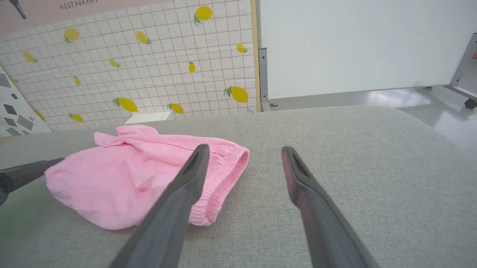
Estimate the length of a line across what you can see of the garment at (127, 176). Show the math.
True size: about 25.8 cm
Edges: (46, 180), (242, 172)
Apparent size = sqrt((242 - 46)^2 + (180 - 172)^2) = 196 px
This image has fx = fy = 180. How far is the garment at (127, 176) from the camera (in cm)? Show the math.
Distance = focal length * true size / apparent size = 180 * 25.8 / 196 = 23.7 cm
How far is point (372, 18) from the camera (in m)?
0.854
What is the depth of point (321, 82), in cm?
104.3
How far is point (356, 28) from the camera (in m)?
0.881
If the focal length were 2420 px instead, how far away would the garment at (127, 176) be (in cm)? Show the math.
Distance = focal length * true size / apparent size = 2420 * 25.8 / 196 = 318.6 cm
